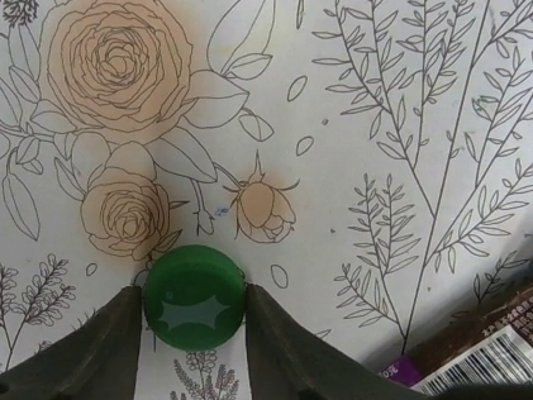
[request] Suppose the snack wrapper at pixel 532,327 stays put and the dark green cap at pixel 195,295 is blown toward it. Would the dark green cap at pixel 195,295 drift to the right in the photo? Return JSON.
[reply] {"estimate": "yes"}
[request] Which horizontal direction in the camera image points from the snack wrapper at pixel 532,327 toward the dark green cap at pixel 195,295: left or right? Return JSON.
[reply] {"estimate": "left"}
